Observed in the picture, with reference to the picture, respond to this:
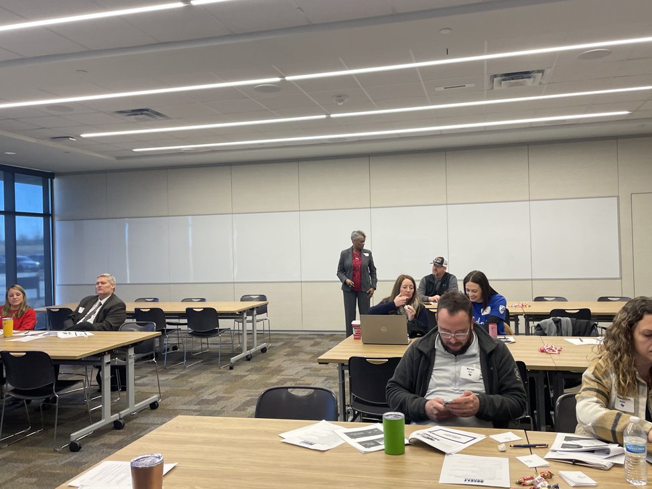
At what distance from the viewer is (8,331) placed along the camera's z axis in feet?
17.5

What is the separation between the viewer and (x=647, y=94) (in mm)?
6587

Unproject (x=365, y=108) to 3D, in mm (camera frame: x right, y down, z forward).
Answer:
(530, -1809, 7044)

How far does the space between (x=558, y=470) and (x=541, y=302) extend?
18.8 ft

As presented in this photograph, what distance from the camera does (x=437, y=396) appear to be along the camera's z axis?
2629 mm

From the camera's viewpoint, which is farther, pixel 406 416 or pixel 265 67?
pixel 265 67

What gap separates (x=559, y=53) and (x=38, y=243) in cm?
1051

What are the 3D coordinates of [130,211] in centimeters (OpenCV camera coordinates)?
(-410, -69, 1111)

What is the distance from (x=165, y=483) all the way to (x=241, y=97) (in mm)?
5267

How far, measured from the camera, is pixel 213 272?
35.0 feet

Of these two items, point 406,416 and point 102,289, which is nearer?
point 406,416

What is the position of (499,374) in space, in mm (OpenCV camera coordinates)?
(877, 659, 2638)

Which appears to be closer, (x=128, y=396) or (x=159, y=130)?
(x=128, y=396)

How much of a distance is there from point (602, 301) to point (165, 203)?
26.9 ft

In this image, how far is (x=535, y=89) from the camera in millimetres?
6282

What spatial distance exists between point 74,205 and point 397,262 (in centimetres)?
704

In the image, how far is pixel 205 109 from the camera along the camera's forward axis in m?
6.87

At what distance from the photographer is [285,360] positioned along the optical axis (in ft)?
25.0

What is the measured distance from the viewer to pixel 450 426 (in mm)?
2347

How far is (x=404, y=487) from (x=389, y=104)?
5.82m

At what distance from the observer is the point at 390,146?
9.30 m

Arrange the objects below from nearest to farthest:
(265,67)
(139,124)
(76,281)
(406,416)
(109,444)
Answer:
(406,416) → (109,444) → (265,67) → (139,124) → (76,281)

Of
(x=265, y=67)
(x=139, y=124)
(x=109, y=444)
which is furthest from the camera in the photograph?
(x=139, y=124)
